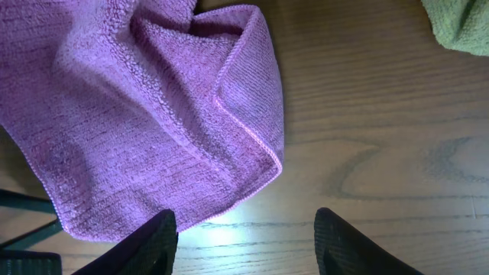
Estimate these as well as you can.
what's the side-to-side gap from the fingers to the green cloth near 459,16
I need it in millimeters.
Right by 154 millimeters

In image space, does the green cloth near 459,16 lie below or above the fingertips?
Above

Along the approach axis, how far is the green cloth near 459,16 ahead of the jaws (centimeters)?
12.4 centimeters

